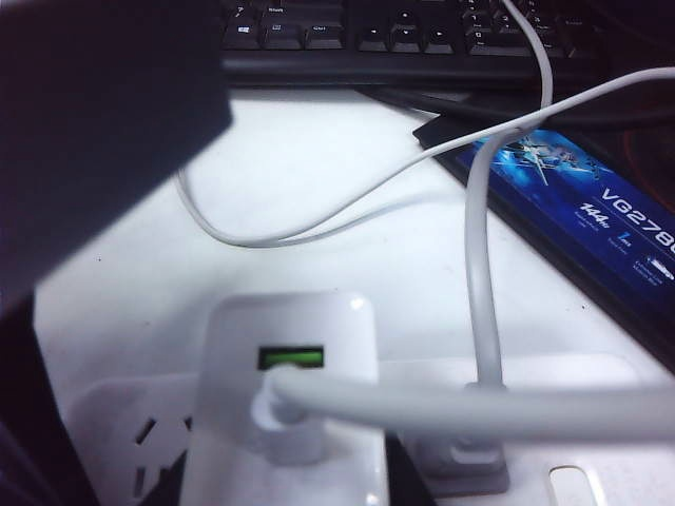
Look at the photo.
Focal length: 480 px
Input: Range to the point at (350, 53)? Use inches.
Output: The depth is 10.7 in.
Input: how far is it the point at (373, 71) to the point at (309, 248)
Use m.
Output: approx 0.116 m
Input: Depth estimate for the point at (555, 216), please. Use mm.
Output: Depth: 224 mm.
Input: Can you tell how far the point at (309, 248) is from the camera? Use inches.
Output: Approximately 8.8 in.
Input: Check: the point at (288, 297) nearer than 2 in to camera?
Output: no
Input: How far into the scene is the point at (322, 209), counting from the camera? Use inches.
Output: Its depth is about 9.4 in.
